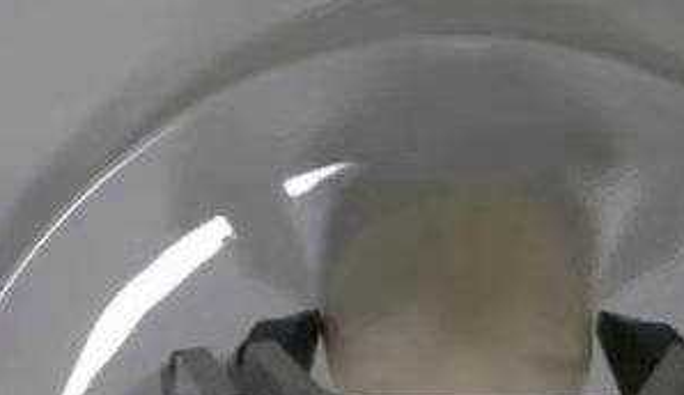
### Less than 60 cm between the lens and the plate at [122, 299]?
Yes.

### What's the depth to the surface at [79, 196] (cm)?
23.1 cm.

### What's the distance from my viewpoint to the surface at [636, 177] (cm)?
22.8 cm.

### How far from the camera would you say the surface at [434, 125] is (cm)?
22.8 cm.

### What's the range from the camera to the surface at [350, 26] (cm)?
24.1 cm.

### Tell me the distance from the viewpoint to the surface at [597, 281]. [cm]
23.5 cm.

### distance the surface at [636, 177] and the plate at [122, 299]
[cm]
16.3 cm.

